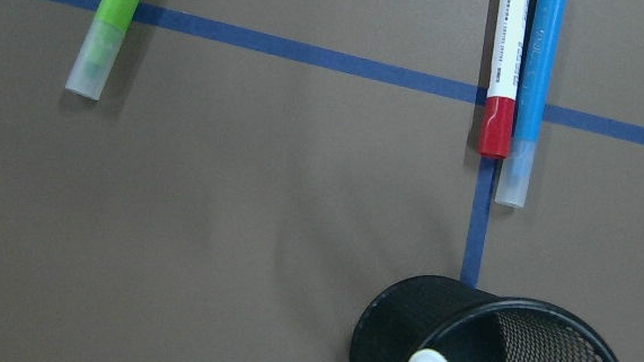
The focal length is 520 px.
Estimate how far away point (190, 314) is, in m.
0.253
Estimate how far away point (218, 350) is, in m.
0.254
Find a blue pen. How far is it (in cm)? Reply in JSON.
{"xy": [513, 184], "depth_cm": 27.6}
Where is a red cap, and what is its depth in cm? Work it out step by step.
Pixel: (495, 137)
Opposite edges: (493, 158), (500, 97)
Apparent span = sqrt((500 - 493)^2 + (158 - 97)^2) = 61 px
Physical span: about 3.2 cm
Distance from the camera = focal length * physical span / apparent span = 520 * 3.2 / 61 = 27.3 cm
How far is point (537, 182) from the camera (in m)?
0.289
